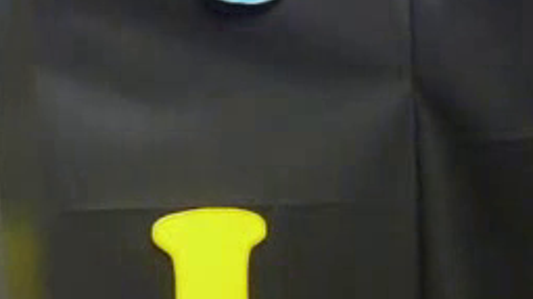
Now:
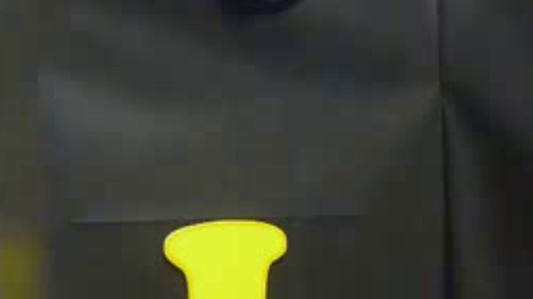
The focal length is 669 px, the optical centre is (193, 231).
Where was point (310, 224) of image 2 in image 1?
[288, 211]
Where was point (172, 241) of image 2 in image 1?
[159, 227]
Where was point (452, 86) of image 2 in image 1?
[423, 82]
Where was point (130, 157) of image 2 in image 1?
[120, 150]
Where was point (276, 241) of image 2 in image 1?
[257, 227]
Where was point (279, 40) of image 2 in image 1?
[257, 42]
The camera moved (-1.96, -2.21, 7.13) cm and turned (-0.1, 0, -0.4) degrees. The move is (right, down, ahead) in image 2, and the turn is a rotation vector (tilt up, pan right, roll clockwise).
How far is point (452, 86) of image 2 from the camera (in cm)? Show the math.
In image 1: (423, 82)
Lens distortion: too large to triangulate
Depth by eye ~ 97.7 cm
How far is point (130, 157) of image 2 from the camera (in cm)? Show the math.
In image 1: (120, 150)
Lens distortion: too large to triangulate
Depth by eye ~ 88.7 cm
